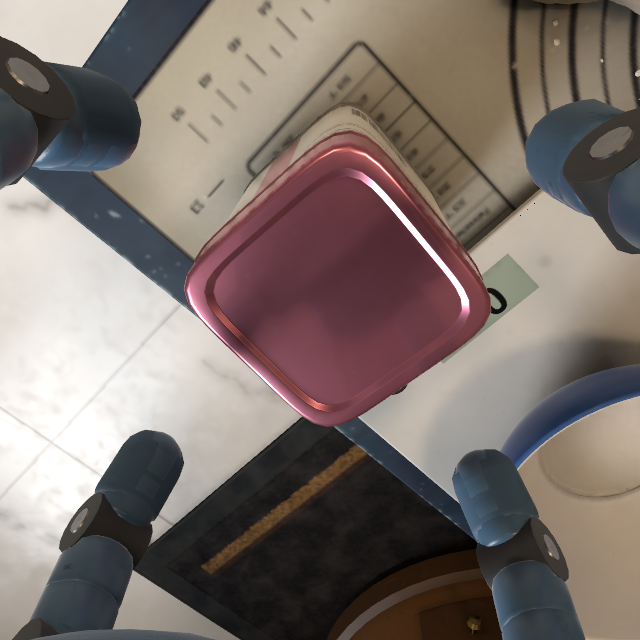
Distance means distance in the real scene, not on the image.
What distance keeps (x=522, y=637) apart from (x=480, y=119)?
209mm

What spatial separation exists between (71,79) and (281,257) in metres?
0.078

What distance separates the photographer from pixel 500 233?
0.902 ft

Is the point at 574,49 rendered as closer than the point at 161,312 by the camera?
Yes

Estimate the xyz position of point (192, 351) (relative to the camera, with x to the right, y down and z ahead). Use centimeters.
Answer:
(-17.3, 4.3, 81.3)

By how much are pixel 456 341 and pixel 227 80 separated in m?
0.162

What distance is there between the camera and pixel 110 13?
2.093ft

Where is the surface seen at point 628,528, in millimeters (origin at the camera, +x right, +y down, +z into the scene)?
(165, 112, 321)

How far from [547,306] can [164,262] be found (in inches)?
7.58

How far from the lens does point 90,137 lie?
0.124 metres

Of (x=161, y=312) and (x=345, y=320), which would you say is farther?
(x=161, y=312)

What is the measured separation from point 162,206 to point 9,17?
51.0 centimetres

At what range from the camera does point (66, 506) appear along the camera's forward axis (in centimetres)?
94.5

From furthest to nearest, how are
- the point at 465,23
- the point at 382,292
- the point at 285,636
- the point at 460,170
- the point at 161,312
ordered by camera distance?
the point at 285,636
the point at 161,312
the point at 460,170
the point at 465,23
the point at 382,292

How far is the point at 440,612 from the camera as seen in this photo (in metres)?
0.851

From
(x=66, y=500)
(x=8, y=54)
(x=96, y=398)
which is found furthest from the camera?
(x=66, y=500)

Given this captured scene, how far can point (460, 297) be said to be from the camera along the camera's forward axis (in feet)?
0.605

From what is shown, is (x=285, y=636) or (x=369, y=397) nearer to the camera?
(x=369, y=397)

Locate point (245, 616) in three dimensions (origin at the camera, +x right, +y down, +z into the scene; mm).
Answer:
(-128, 511, 1031)

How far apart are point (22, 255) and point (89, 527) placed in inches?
26.83

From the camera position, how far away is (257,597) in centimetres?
101.0

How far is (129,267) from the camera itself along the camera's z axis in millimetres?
764

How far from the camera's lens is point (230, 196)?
0.291m
